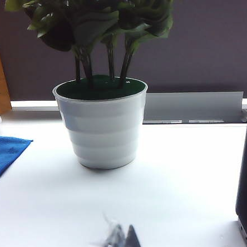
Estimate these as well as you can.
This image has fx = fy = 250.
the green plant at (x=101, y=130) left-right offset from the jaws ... left 65 millimetres
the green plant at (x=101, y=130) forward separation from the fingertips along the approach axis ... 280 millimetres
